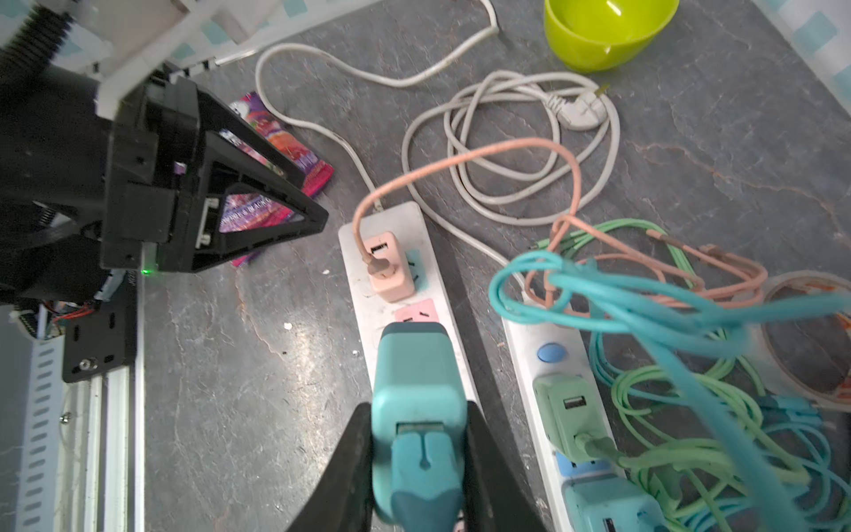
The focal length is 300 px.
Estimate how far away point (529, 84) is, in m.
0.313
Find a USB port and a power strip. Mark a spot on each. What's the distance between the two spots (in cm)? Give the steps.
USB port: at (577, 401), depth ≈ 17.8 cm
Power strip: at (427, 305), depth ≈ 24.7 cm
Offset across the image ≈ 9.9 cm
Depth offset = 24.7 - 17.8 = 6.9 cm
Straight-line distance = √(offset across the image² + depth offset²) = √(9.9² + 6.9²) = 12.1 cm
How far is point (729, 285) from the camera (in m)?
0.249
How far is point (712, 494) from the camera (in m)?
0.209
